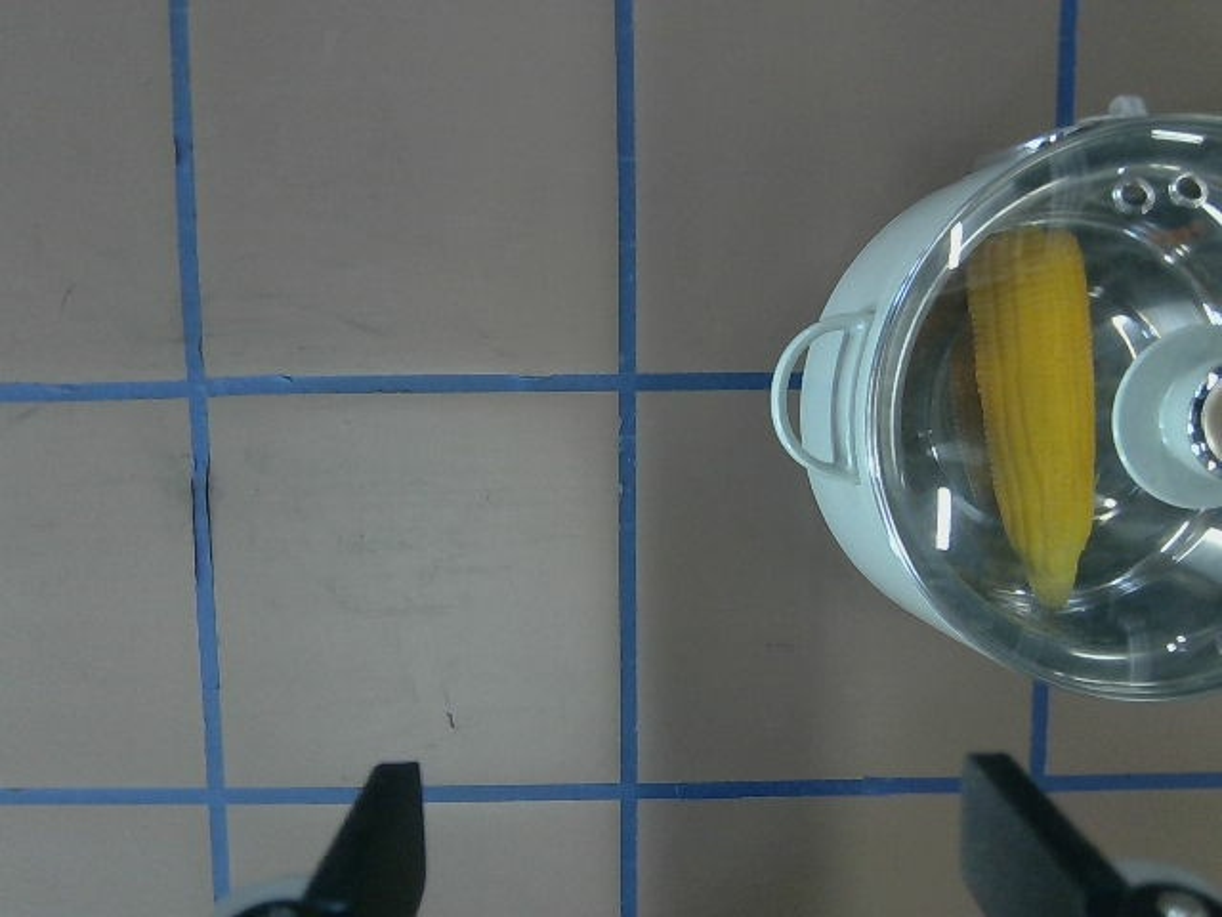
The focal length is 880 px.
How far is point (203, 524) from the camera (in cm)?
50.1
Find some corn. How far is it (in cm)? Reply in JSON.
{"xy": [1028, 304], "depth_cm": 39.9}
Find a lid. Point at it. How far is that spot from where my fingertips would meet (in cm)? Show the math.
Where the fingertips would meet: at (684, 778), depth ~ 16.0 cm
Lid: at (1045, 402), depth ~ 40.4 cm
Ahead = object depth - fingertip depth = 40.4 - 16.0 = 24.4 cm
Right of the fingertips ~ 18.3 cm
Down from the fingertips ~ -8.4 cm
Distance = sqrt(ahead**2 + right**2 + down**2) = sqrt(24.4**2 + 18.3**2 + (-8.4)**2) = 31.6 cm
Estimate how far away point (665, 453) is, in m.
0.50
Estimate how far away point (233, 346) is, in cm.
49.2
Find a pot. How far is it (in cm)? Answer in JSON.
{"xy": [888, 438], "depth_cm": 36.2}
